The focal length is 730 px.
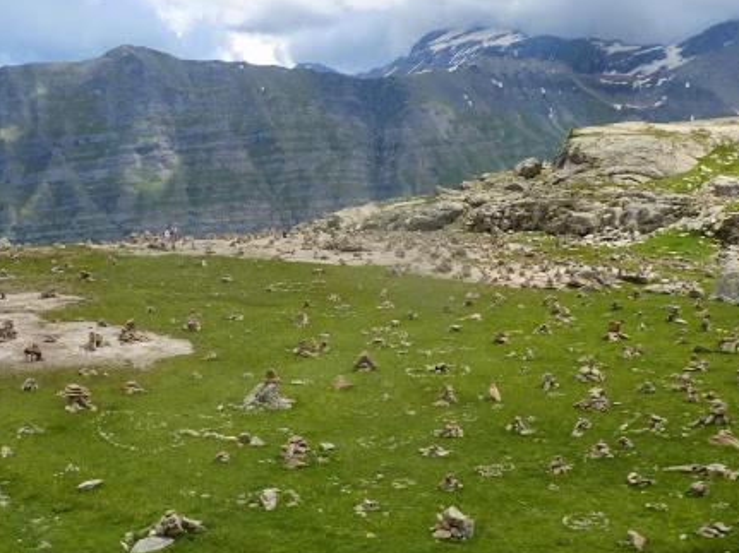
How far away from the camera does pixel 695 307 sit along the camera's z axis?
7313 centimetres

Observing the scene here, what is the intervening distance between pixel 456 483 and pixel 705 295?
4905 cm

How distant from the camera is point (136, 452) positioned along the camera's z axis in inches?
1749

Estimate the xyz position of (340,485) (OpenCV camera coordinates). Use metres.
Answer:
(-1.70, 11.98, 40.71)

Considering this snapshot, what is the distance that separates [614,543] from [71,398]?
3706 cm

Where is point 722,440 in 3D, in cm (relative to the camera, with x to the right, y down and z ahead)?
(2075, 987, 4383)

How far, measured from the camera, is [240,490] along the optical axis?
39764 mm

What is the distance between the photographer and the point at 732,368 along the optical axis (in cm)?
5565

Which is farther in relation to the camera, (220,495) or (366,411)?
(366,411)

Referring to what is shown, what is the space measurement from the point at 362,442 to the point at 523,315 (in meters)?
31.1

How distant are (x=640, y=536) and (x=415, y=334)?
33.6 metres

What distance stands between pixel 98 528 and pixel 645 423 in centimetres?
3344

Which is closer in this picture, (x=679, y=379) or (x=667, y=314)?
(x=679, y=379)

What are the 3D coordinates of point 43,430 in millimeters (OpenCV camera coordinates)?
(-21698, 10315, 46704)

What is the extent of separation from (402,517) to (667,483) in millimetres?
14956

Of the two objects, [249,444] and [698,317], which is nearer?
[249,444]

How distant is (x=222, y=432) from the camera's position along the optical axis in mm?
46965

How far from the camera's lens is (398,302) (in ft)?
255

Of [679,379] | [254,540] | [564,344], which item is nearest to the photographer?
[254,540]

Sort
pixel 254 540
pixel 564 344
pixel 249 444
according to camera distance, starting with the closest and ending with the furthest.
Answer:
pixel 254 540 < pixel 249 444 < pixel 564 344

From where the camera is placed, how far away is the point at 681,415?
47750mm

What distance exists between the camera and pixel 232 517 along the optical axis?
37.2 metres

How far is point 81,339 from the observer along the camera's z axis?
210 ft
